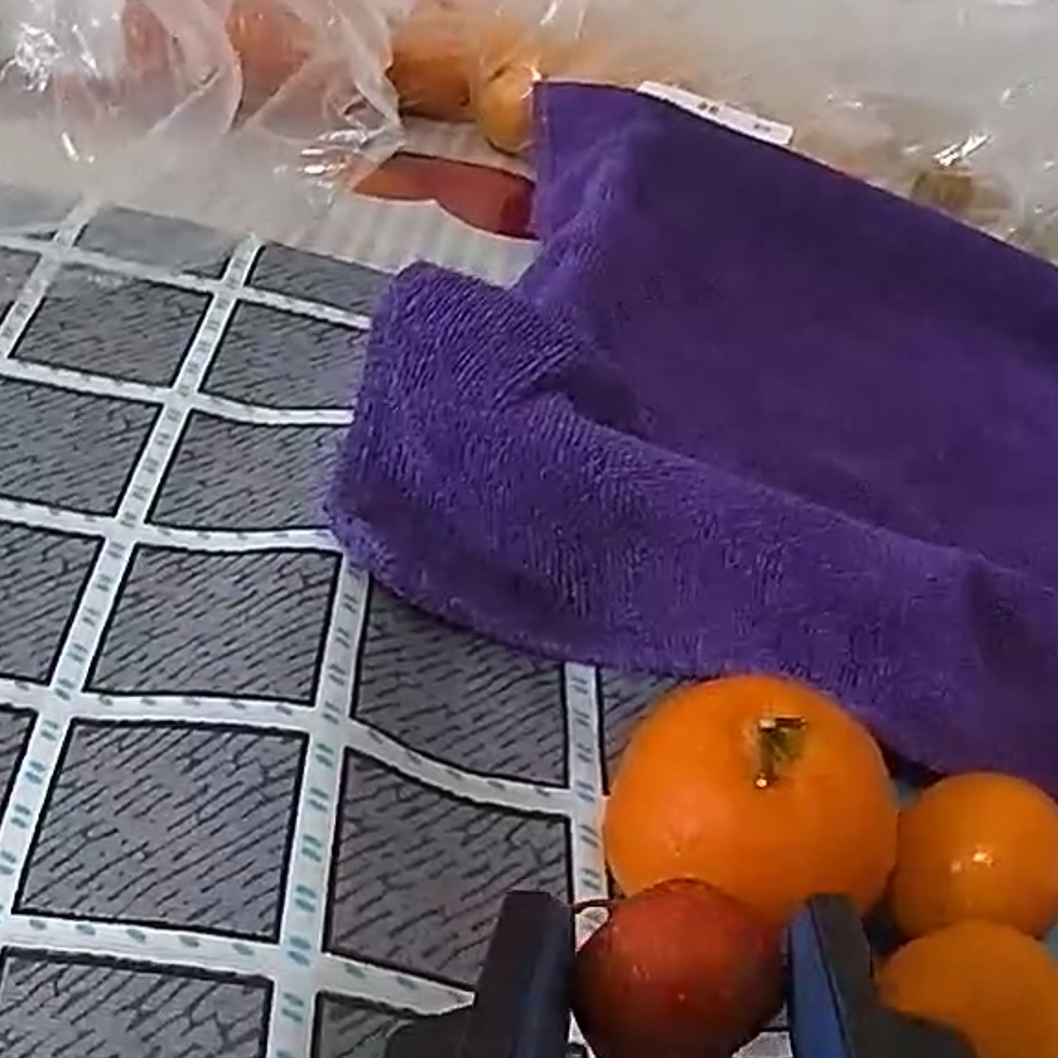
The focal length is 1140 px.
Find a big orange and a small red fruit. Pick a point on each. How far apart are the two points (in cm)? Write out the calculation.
Big orange: at (751, 799), depth ≈ 14.6 cm
Small red fruit: at (677, 983), depth ≈ 10.9 cm
Offset in the image plane ≈ 1.6 cm
Depth offset = 14.6 - 10.9 = 3.7 cm
Straight-line distance = sqrt(offset in the image plane^2 + depth offset^2) = sqrt(1.6^2 + 3.7^2) = 4.0 cm
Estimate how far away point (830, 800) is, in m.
0.149
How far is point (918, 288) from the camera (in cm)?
34.6
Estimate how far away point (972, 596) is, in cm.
18.3
